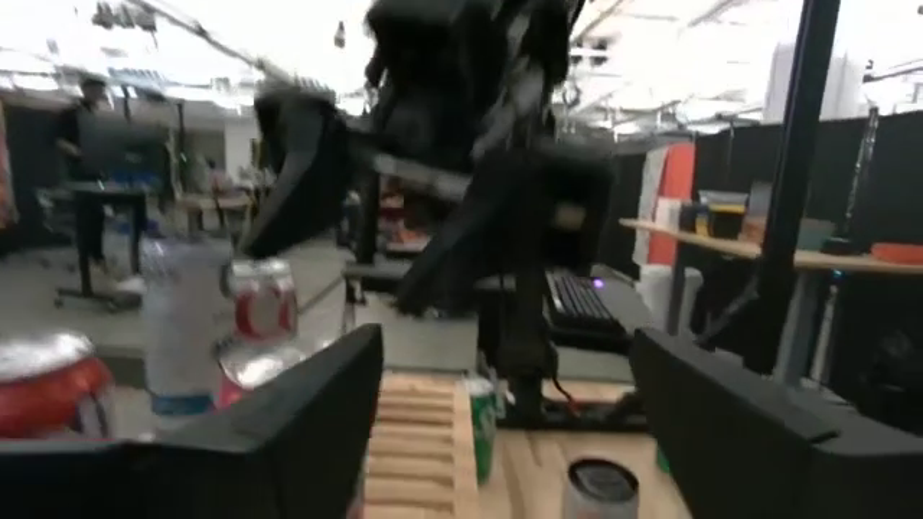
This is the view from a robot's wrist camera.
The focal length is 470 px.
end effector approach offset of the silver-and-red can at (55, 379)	61 mm
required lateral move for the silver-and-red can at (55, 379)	Left
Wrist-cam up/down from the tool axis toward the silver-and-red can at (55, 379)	Down
